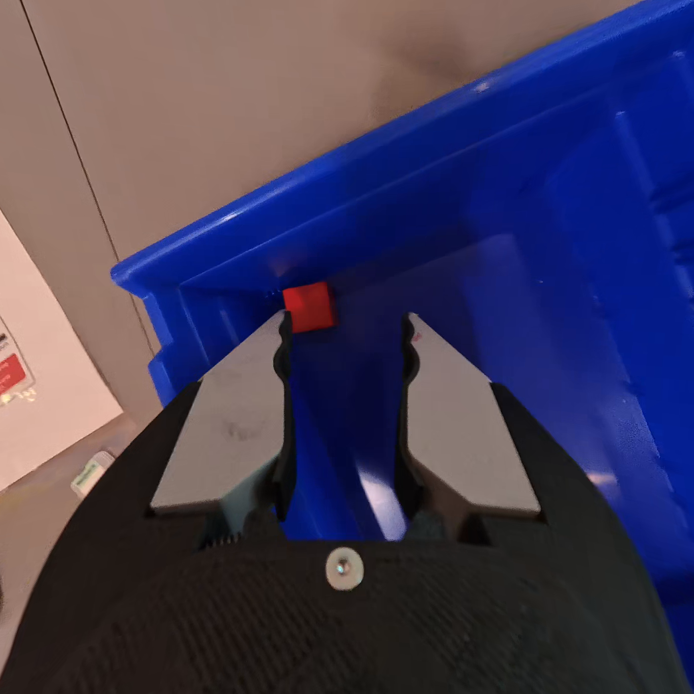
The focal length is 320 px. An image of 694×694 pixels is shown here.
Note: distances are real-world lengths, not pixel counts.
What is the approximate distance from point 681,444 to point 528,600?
0.19 metres

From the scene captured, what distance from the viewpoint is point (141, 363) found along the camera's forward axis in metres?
0.22

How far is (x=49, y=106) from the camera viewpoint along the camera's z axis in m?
0.22

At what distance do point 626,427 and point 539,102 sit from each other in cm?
18.2

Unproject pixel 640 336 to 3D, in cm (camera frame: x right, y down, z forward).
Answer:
(15.2, -0.6, 16.7)

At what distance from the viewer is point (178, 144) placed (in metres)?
0.21

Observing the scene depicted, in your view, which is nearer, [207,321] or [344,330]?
[207,321]

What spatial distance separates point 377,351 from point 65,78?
27.7 centimetres

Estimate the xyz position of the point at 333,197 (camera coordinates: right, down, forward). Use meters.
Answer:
(-0.005, -0.055, 0.117)

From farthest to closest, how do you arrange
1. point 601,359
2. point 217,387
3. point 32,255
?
1. point 32,255
2. point 601,359
3. point 217,387

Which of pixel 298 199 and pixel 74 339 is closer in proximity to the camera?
pixel 298 199

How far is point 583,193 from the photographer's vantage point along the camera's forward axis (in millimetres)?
164

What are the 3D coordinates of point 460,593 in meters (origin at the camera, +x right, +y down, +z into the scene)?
(0.017, 0.036, 0.048)

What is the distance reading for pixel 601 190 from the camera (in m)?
0.15

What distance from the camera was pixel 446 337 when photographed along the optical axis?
0.650 ft

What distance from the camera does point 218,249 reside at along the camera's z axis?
11.9cm

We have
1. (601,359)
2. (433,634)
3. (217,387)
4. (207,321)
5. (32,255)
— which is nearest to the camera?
(433,634)

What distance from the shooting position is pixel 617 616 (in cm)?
4.8

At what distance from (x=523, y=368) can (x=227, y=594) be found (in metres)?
0.19

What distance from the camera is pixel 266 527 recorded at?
58 mm

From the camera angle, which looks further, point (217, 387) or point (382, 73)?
point (382, 73)

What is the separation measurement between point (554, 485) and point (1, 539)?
374mm

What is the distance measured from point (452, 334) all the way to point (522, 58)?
131mm
